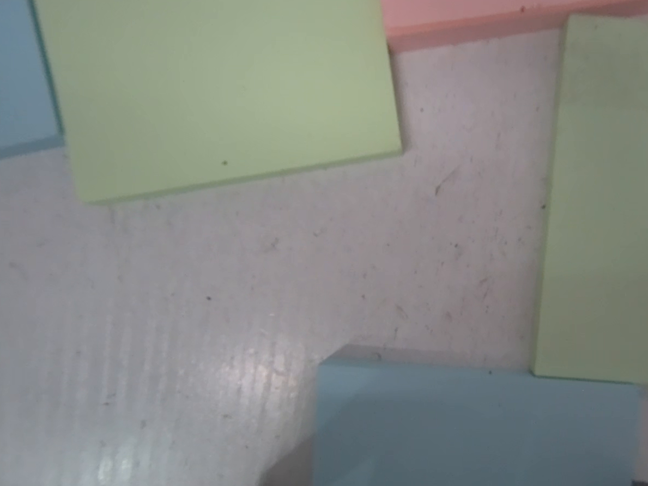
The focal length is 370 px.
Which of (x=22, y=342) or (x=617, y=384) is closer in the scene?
(x=617, y=384)

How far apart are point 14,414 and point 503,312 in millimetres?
129

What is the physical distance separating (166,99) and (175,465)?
0.281 feet

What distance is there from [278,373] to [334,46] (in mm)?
75

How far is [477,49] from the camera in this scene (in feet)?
0.274

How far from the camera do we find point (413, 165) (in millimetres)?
87

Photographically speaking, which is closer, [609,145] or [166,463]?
[609,145]

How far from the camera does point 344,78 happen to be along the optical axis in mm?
90

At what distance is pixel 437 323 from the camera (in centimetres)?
8.5

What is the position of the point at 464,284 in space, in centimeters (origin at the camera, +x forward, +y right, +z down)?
(8.4, 3.5, 0.9)

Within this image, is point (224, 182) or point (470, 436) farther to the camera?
point (224, 182)

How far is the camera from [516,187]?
81 millimetres

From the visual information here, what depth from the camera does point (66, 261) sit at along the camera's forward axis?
0.359 ft

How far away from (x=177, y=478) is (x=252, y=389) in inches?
1.22

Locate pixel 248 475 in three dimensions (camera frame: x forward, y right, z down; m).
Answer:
(0.098, -0.019, 0.058)

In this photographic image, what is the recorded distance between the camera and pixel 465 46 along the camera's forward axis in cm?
8.4

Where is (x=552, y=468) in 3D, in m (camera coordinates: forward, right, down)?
(0.070, 0.052, 0.048)

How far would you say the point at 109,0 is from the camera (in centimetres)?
10.5

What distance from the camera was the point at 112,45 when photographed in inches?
4.13

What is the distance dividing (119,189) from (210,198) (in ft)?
0.072

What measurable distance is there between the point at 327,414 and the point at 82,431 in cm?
6.8
